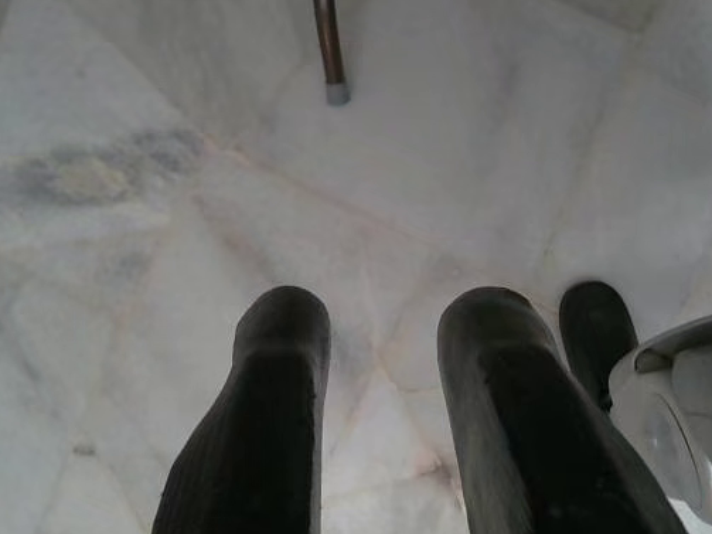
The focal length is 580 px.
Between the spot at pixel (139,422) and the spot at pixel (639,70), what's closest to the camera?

The spot at pixel (639,70).

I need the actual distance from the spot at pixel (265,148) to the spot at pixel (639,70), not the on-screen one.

39.4 centimeters.

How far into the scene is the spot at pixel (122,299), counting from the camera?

68.5 centimeters.

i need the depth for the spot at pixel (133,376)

68.4 centimeters.

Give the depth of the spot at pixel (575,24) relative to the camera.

60.3 centimeters.

